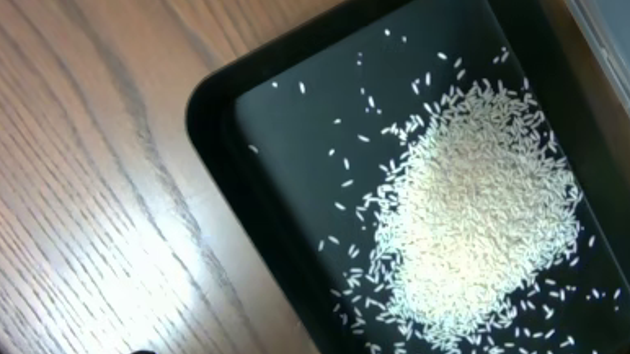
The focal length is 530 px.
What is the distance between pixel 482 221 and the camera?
0.996 feet

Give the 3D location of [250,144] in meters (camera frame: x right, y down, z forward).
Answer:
(-0.035, -0.018, 0.306)

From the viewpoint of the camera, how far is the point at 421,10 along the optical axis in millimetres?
295

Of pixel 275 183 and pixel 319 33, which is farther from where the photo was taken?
pixel 275 183

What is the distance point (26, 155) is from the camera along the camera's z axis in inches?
12.39

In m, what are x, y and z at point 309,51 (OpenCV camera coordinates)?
(-0.002, -0.068, 0.293)

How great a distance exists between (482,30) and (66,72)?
0.23 meters

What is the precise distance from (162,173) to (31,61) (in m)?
0.09

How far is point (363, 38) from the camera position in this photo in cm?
29.8

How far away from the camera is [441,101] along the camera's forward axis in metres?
0.30

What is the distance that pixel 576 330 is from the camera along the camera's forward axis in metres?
0.31

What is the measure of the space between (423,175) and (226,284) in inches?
5.17

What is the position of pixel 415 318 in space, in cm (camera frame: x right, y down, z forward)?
(6.1, 8.5, 31.1)

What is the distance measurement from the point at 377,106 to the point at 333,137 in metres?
0.03

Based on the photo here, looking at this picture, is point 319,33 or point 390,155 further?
point 390,155

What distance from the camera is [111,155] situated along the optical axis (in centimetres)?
31.3

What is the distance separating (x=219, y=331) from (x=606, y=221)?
0.788ft

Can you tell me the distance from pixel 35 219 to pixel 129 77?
0.316 ft

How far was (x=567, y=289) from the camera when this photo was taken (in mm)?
306

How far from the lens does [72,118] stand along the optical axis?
12.27 inches
